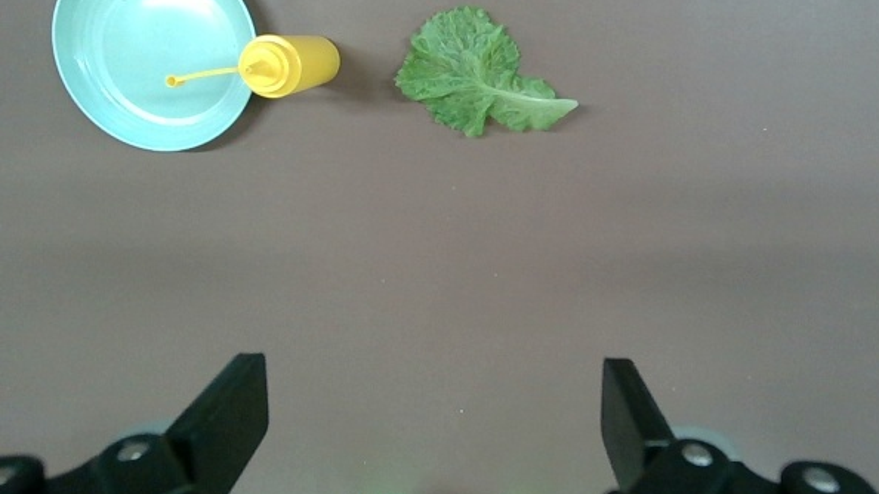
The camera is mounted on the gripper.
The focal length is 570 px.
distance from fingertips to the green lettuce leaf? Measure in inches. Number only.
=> 16.6
